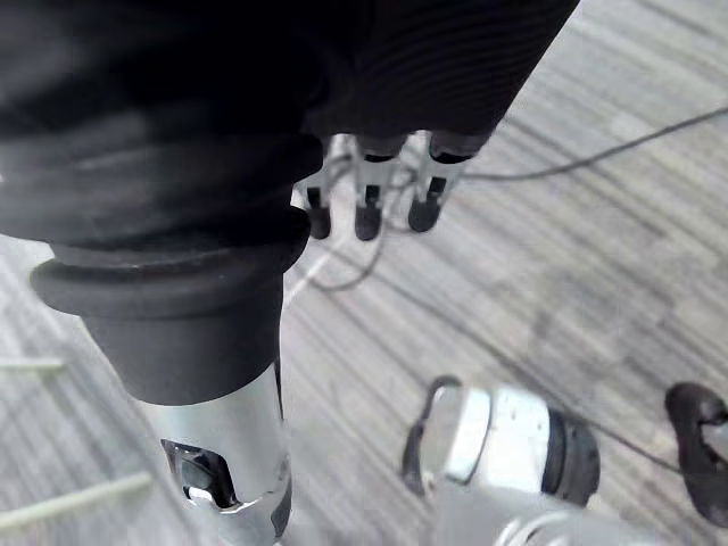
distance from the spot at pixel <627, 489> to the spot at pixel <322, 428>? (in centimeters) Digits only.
49.2
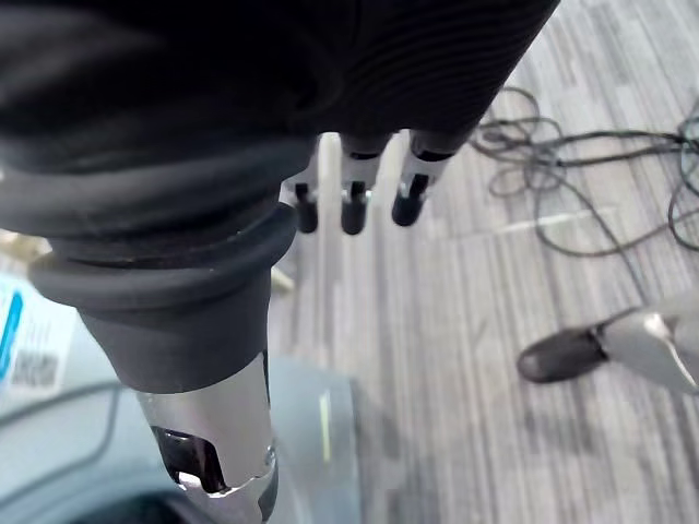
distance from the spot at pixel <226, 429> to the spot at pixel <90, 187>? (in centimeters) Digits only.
7.7
